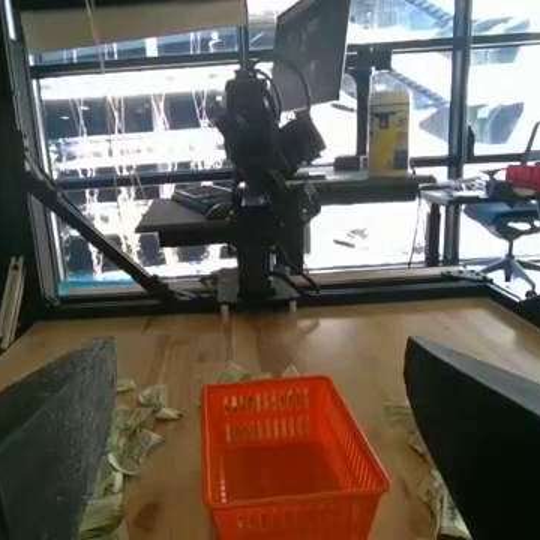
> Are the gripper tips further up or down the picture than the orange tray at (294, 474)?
up
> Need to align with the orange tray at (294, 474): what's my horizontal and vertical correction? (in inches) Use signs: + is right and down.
1.9, 9.0
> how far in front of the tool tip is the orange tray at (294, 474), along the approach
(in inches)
8.2
